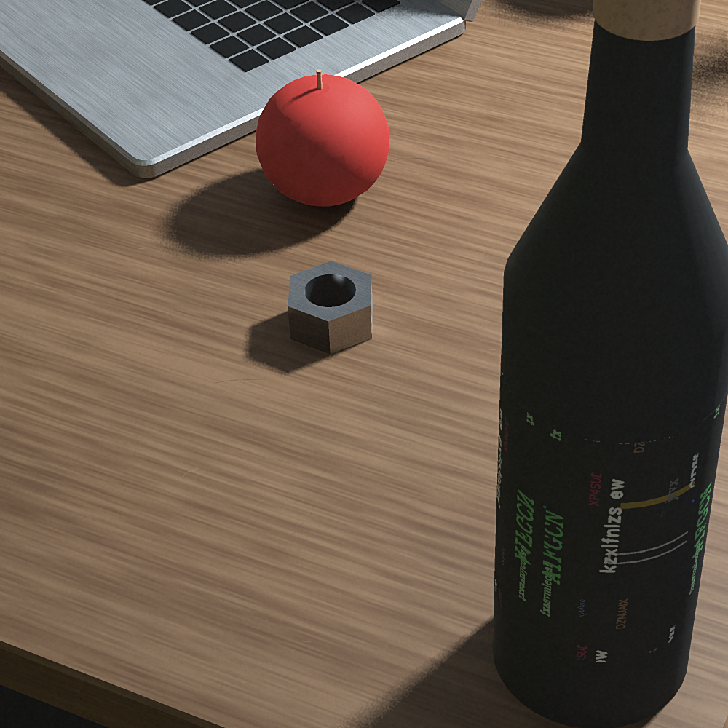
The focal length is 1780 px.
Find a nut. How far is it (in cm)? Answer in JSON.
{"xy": [330, 307], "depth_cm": 82.0}
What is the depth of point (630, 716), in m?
0.663
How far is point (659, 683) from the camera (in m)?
0.658
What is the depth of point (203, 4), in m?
1.042
